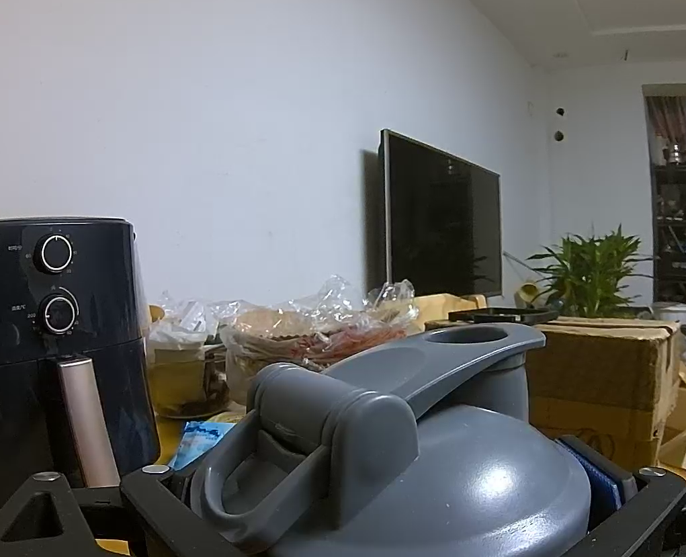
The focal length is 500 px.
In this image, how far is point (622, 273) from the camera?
185.6cm

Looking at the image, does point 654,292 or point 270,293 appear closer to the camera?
point 270,293

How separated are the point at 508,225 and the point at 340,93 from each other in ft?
4.69

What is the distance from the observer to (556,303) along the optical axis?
6.839 feet

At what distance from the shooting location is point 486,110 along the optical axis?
7.705 feet

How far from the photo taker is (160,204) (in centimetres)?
101.7

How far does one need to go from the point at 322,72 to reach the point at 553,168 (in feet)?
7.25

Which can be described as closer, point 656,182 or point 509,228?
point 509,228

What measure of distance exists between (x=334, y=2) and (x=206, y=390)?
1299mm

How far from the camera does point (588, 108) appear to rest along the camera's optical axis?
291.9 cm

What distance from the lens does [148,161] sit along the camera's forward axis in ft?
3.23

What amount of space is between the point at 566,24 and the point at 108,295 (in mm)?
2858

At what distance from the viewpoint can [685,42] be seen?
230.9 centimetres

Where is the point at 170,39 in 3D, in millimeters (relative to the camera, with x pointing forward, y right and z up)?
(1003, -402, 548)

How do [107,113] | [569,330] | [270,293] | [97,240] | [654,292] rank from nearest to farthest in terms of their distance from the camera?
[569,330]
[97,240]
[107,113]
[270,293]
[654,292]

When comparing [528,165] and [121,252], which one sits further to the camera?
[528,165]

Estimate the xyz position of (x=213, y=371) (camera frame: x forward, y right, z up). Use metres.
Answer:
(0.694, -0.187, -0.129)

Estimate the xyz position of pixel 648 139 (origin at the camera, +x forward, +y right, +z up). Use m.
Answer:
(2.720, 1.937, 0.959)

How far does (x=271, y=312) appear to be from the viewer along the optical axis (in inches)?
25.59

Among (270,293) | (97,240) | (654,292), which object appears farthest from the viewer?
(654,292)

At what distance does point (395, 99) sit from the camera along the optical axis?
1.72 metres

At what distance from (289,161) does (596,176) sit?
2412mm

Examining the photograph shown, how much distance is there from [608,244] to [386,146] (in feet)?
3.39
